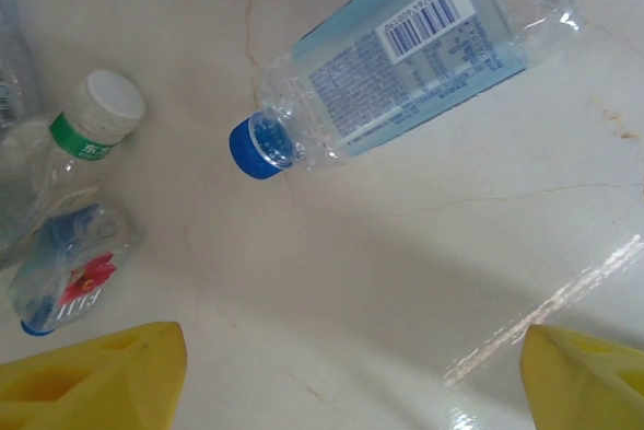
Distance from the claw tips to the blue-labelled bottle @ (477, 4) is estimated at 11.1 cm.
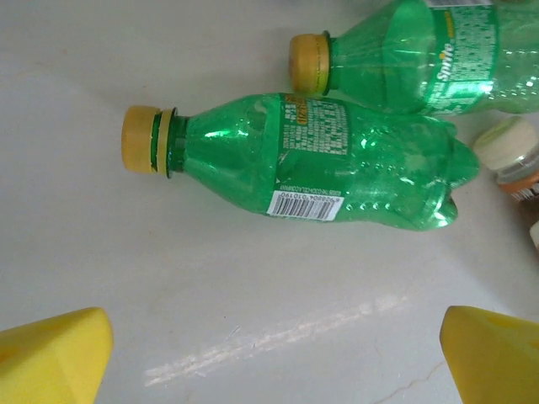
Distance from the claw tips to the yellow cap @ (309, 48) is estimated at 13.3 cm.
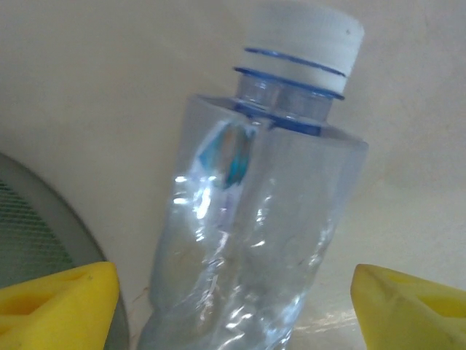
Distance from the claw tips to the white cap @ (301, 43) is estimated at 7.2 cm.
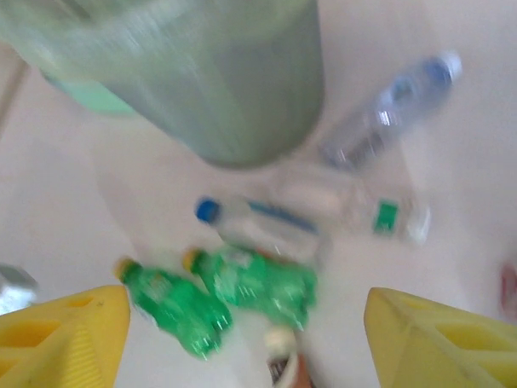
Distance from the claw tips to the green bottle @ (190, 315) is estimated at 28.4 cm.
